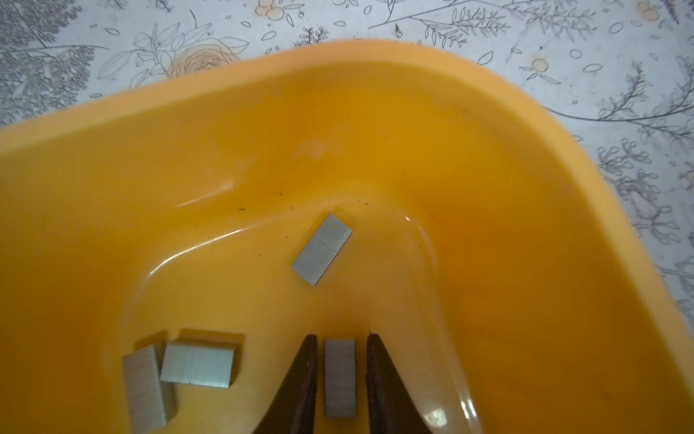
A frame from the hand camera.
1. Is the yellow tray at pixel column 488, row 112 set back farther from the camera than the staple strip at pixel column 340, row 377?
nope
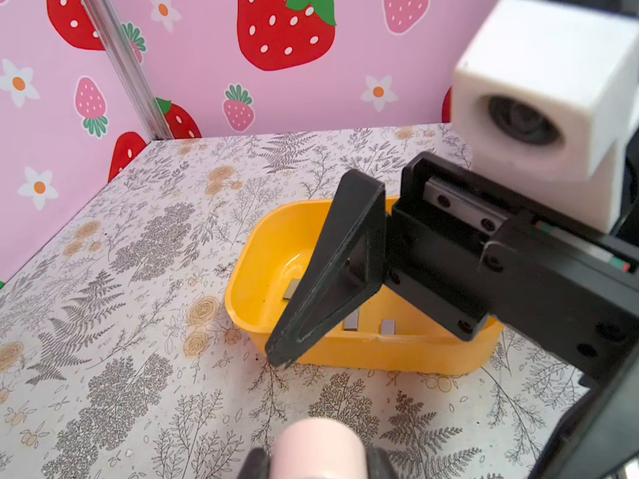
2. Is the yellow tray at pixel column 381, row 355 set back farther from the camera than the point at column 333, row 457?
yep
